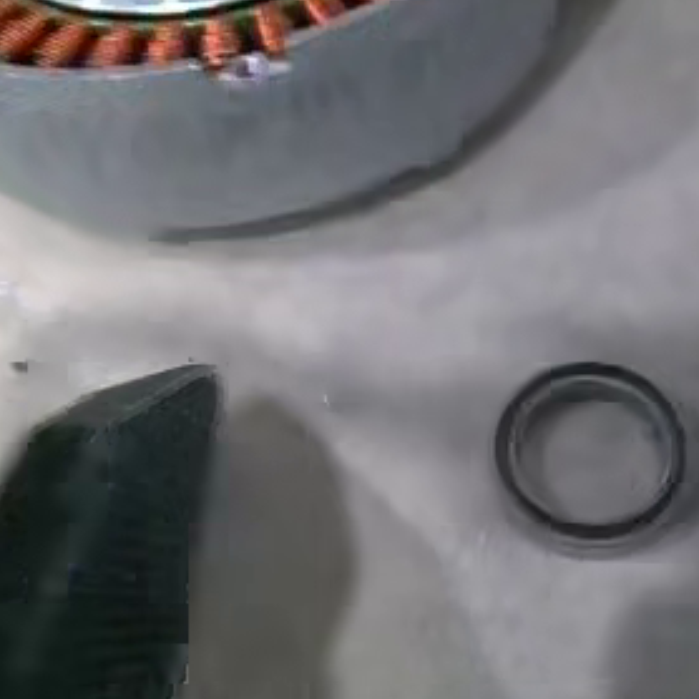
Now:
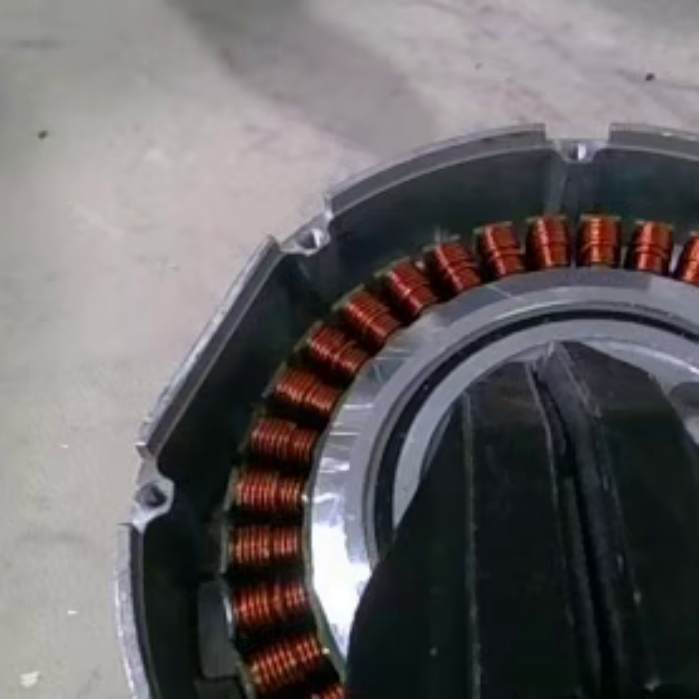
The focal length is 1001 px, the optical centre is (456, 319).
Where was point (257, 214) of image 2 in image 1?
out of view
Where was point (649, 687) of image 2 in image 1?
on the gripper
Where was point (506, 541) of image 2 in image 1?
on the gripper
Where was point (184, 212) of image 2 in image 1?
out of view
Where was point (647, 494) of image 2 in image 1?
on the gripper
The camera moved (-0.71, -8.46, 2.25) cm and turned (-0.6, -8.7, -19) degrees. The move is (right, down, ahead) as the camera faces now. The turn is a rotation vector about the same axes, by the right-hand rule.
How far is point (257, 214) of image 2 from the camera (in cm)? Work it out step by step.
Same point in image 1: out of view, so can't triangulate
Estimated depth ≈ 16.3 cm
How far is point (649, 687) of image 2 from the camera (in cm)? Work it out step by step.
Same point in image 1: it moves with the camera, so can't triangulate
Estimated depth ≈ 5.8 cm
